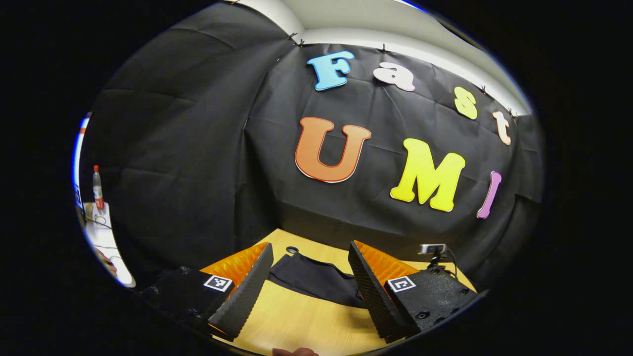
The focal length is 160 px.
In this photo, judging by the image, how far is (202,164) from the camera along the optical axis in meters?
0.51

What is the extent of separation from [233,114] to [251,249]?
662 mm

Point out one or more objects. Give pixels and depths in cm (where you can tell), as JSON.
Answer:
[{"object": "table", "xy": [301, 321]}, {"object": "stand", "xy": [432, 249]}, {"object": "bottle", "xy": [97, 182]}, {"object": "jeans", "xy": [311, 277], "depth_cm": 40.6}]

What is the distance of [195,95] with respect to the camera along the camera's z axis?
0.38 metres

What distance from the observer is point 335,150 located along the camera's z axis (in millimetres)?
604

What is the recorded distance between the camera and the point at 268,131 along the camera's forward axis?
624 mm

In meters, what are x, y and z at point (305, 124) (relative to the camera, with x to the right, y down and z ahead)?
(-0.037, -0.266, 0.623)

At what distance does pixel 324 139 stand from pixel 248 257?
0.58 m

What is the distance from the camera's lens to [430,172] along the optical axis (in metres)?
0.51

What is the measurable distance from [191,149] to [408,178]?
0.84 m

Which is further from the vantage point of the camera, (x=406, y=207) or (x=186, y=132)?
(x=406, y=207)

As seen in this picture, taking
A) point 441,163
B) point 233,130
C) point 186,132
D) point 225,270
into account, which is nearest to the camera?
point 225,270

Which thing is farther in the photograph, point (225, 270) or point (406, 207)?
point (406, 207)

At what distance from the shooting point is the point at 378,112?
56.5 centimetres

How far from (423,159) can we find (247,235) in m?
0.90

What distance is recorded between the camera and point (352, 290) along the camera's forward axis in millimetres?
362

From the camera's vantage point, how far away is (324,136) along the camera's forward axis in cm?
61.2

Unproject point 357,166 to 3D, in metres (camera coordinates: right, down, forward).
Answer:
(0.164, -0.063, 0.584)
